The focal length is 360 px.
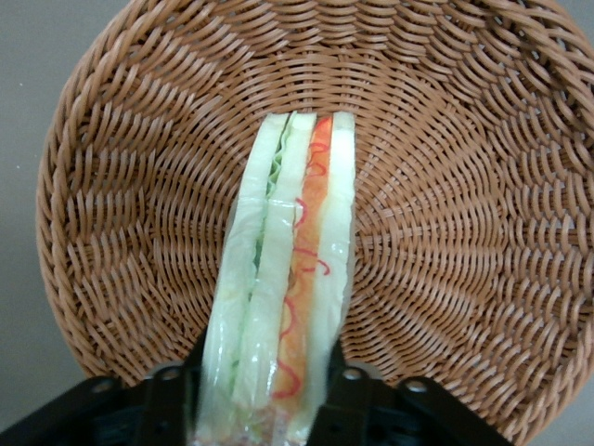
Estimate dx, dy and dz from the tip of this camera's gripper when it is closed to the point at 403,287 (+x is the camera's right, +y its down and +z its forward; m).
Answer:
(0.076, -0.016, 0.057)

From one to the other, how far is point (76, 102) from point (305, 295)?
139mm

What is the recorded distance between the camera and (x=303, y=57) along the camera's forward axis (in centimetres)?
19.7

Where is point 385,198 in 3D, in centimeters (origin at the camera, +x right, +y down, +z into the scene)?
(5.1, -1.7, 21.1)

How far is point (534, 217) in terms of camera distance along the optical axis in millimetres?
197

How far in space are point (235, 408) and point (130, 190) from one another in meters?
0.15

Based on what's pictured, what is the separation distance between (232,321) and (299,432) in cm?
4.1

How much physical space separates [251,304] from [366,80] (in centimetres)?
14.1

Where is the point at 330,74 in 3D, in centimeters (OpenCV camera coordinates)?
(1.7, -8.5, 19.9)

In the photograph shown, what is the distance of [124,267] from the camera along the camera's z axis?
215 millimetres

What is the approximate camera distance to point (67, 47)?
0.701 ft

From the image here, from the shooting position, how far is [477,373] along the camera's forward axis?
21.2 cm

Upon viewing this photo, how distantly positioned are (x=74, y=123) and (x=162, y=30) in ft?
0.20

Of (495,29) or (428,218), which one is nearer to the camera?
(495,29)

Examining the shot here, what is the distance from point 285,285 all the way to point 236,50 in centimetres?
13.4

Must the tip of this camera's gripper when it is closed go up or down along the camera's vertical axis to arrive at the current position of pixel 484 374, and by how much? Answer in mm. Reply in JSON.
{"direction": "down", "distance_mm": 34}

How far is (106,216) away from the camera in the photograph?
0.20 metres

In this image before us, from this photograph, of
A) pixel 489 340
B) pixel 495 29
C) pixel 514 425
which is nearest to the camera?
pixel 495 29

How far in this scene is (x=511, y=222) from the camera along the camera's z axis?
0.21 metres

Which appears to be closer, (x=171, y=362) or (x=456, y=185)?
(x=171, y=362)

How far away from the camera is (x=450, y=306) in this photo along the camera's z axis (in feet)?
0.72

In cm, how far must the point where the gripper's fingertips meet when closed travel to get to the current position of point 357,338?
8.4

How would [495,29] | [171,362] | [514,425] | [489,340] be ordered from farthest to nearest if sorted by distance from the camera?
[489,340] → [514,425] → [495,29] → [171,362]

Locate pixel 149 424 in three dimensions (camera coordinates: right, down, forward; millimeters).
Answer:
(-36, 47, 86)

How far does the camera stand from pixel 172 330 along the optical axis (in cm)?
23.2

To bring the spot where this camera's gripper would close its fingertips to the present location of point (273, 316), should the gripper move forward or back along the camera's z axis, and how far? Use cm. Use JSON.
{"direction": "back", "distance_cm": 4.1}

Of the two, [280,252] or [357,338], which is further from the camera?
[357,338]
